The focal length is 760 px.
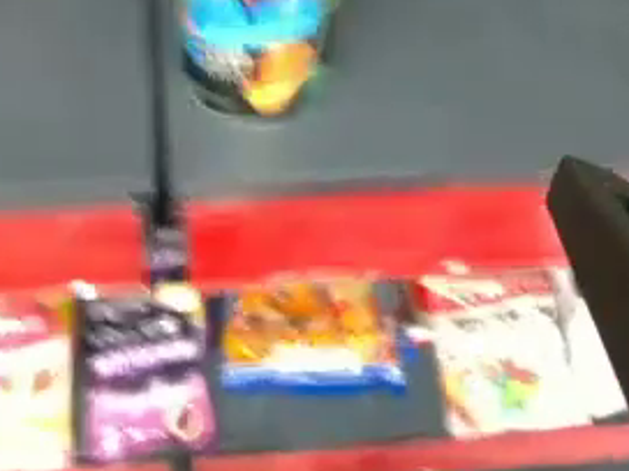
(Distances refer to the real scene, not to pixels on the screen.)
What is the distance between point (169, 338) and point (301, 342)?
0.396ft

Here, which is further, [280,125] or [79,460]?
[79,460]

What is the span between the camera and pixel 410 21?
361mm

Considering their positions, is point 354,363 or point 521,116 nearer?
point 521,116

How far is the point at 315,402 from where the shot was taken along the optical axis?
27.03 inches

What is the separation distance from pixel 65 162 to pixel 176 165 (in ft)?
0.151

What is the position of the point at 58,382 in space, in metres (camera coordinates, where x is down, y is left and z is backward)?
(0.131, 0.227, -0.647)

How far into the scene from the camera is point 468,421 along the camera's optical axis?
0.696m

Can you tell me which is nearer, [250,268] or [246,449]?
[250,268]

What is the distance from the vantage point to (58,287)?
0.305 meters

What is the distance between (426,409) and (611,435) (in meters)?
0.169

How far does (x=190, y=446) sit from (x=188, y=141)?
1.335 feet

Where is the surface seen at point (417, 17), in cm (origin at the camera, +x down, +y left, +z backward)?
(-10.2, -4.7, -36.2)

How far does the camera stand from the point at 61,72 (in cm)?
32.8

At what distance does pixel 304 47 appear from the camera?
28.8 centimetres

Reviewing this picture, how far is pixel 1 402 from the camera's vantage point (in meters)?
0.635

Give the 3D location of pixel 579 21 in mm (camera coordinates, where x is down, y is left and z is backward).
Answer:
(-100, -122, -372)

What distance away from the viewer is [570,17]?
0.374 m

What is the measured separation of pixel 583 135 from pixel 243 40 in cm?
15.0

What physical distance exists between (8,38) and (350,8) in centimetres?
16.3

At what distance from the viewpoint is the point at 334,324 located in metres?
0.696
